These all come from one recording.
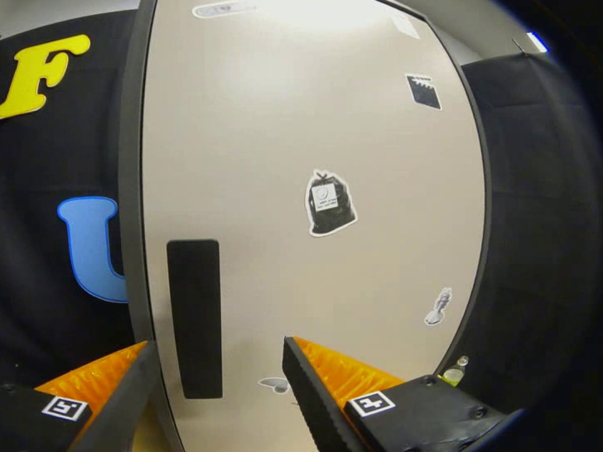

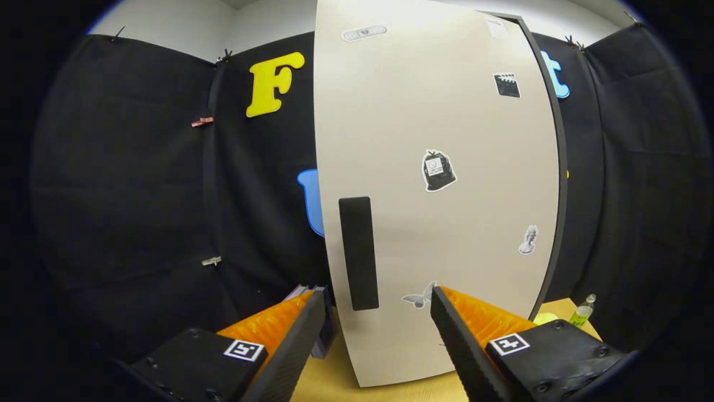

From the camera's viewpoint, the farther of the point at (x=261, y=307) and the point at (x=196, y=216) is the point at (x=261, y=307).
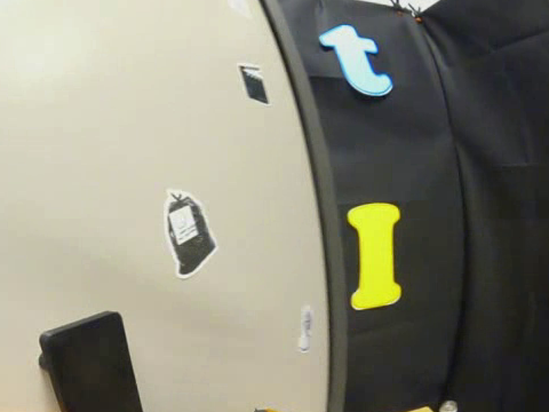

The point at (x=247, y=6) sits 378 millimeters from the camera.
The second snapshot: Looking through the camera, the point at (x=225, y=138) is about 894 millimeters away.
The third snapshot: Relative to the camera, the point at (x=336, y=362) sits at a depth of 408 millimeters.
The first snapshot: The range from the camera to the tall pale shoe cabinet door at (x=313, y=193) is 205 millimeters.
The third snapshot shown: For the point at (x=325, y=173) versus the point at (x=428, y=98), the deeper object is the point at (x=428, y=98).
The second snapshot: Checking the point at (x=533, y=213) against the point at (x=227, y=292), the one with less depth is the point at (x=533, y=213).
